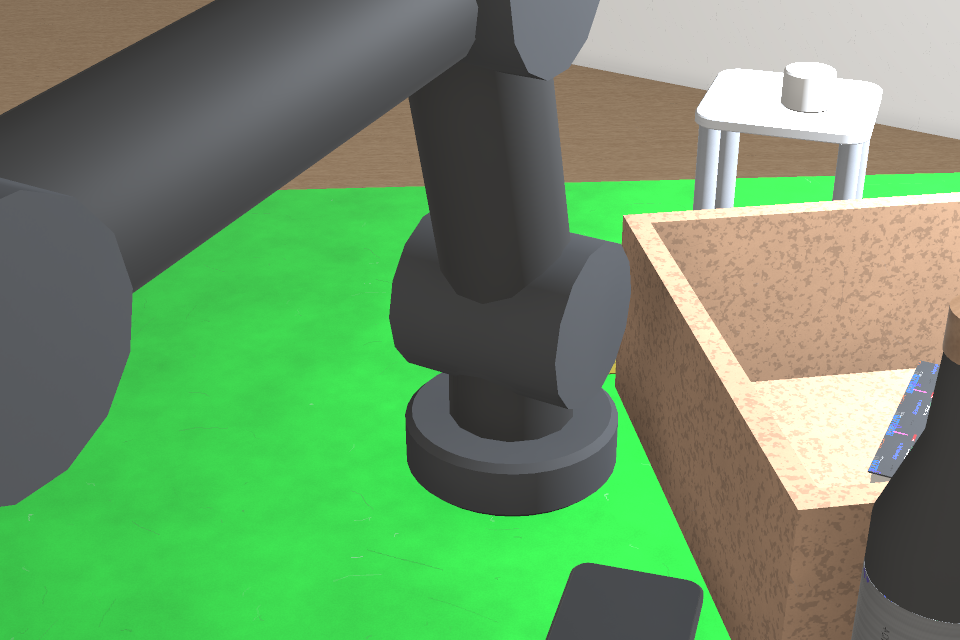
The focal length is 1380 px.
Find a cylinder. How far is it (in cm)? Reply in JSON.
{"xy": [808, 87], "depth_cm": 95.5}
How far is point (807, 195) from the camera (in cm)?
115.5
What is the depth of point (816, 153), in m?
3.15
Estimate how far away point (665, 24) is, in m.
3.52
